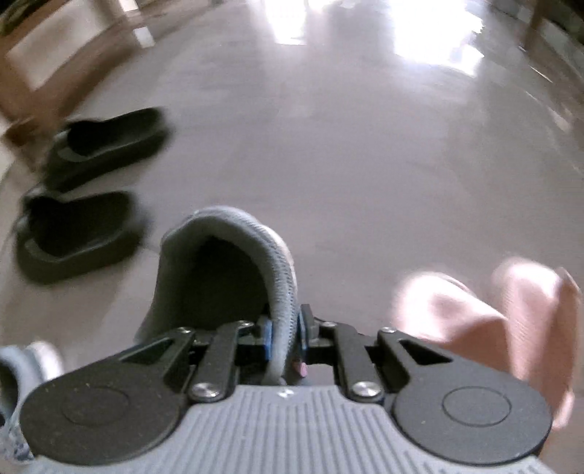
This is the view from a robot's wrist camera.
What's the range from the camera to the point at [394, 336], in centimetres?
About 8.2 centimetres from the camera.

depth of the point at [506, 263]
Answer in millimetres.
The camera is 186 millimetres from the point at [506, 263].

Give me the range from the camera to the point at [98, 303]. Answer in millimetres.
The depth is 222 millimetres.

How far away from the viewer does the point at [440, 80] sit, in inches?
The depth is 11.1 inches.

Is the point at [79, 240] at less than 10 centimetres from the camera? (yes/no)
No.

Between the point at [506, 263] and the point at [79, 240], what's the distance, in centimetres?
Roughly 43.0 centimetres in a straight line.

